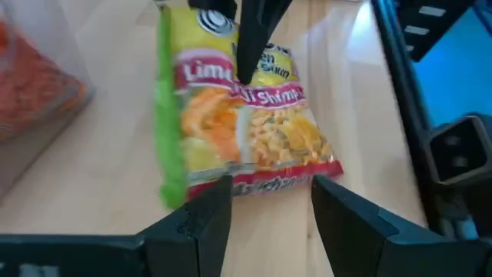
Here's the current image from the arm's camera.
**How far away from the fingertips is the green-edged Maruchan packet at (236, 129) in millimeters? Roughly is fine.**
41 mm

